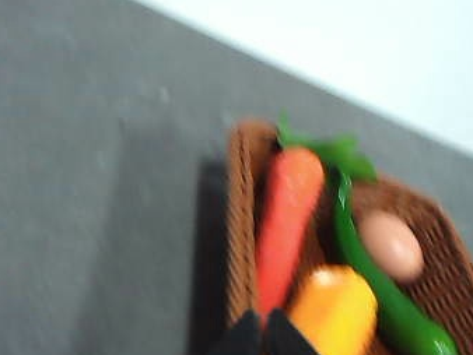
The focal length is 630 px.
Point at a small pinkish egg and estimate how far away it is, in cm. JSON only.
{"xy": [392, 245], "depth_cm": 46.6}
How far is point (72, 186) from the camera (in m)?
0.42
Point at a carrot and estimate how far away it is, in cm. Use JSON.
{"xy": [287, 227], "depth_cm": 40.6}
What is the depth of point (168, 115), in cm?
55.6
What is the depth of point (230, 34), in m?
0.78
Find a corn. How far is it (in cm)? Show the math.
Location: (332, 319)
Endpoints: (304, 276), (369, 346)
Apparent size = √((369 − 304)² + (346 − 276)²) = 96 px
Real size ≈ 5.4 cm
Depth = focal length × real size ÷ apparent size = 630 × 5.4 ÷ 96 = 35.4 cm
